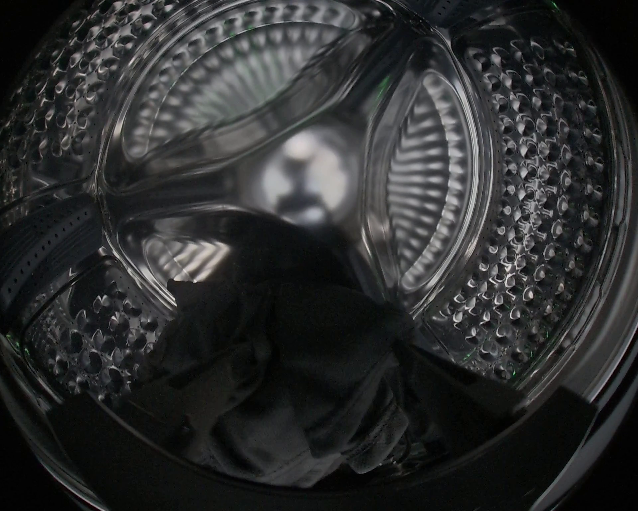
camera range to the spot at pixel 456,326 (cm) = 19
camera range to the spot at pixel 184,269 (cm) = 18
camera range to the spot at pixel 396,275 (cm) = 21
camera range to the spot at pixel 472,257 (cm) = 20
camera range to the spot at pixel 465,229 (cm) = 21
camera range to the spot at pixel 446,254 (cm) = 23
